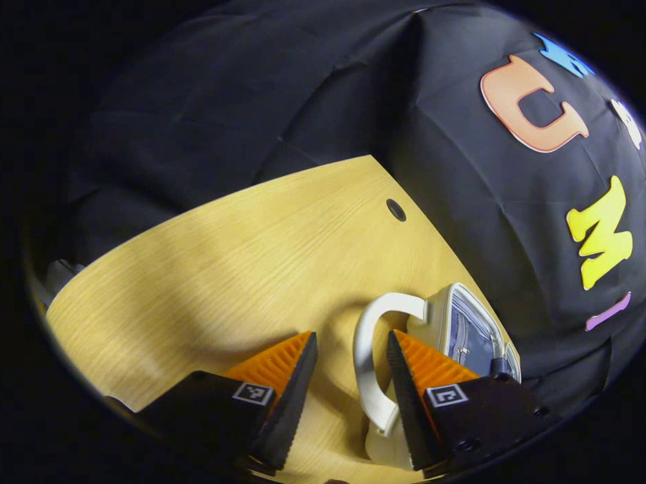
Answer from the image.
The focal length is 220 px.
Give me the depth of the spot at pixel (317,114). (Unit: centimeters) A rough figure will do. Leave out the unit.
40
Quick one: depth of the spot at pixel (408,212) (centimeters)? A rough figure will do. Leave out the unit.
39
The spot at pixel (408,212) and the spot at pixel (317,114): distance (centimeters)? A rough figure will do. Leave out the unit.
32
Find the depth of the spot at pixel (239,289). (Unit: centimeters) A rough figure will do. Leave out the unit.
13
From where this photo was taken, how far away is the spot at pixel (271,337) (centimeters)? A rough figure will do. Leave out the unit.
12
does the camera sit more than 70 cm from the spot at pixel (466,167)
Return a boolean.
false
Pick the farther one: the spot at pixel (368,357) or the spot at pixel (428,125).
spot at pixel (428,125)
